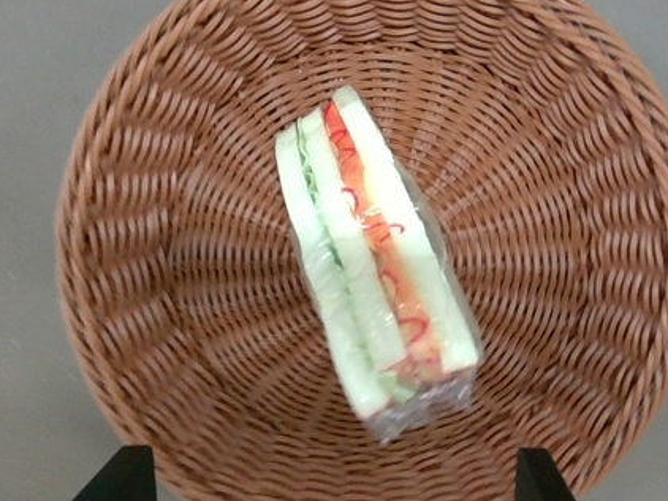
What's the camera's distance to point (201, 466)? Reply in plain English.
The depth is 31.0 cm.
How far apart are point (339, 279) and point (534, 133) in real space, point to point? Reply in plain English.
My estimate is 13.9 cm.
So how far away from us is point (377, 213) in this picture? Reply in plain English.
That's 23.6 cm.
How much is the distance from point (616, 230) to point (377, 213)? Reply in plain English.
About 13.0 cm.
Along the viewing direction, how far away is point (616, 230)? Reply in plain English.
Looks like 28.7 cm.
What's the distance from my viewpoint to point (13, 322)? Reply in plain English.
I'd say 35.3 cm.
Distance from point (201, 466) to point (116, 152)? Reply in plain English.
About 15.7 cm apart.
does point (116, 152) sit closer to the lens than point (339, 279) does
Yes or no?
No.
